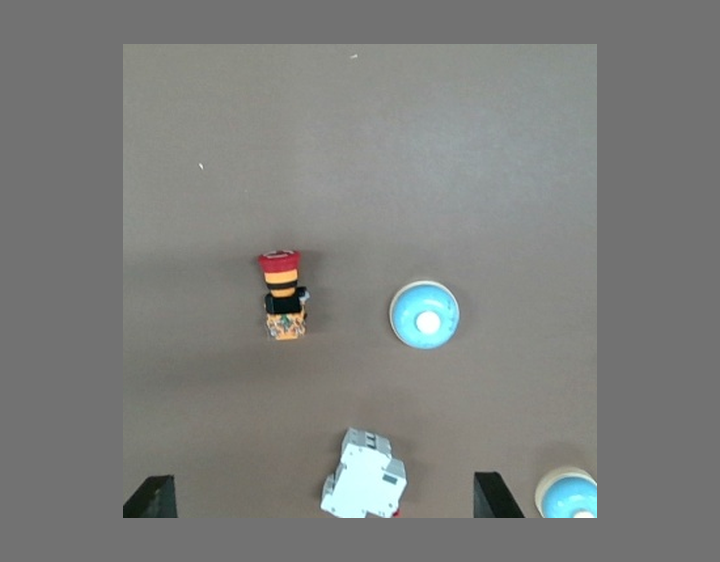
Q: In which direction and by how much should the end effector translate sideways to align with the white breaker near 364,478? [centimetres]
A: Right: 2.0 cm.
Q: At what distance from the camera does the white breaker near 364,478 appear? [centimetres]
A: 47.6 cm.
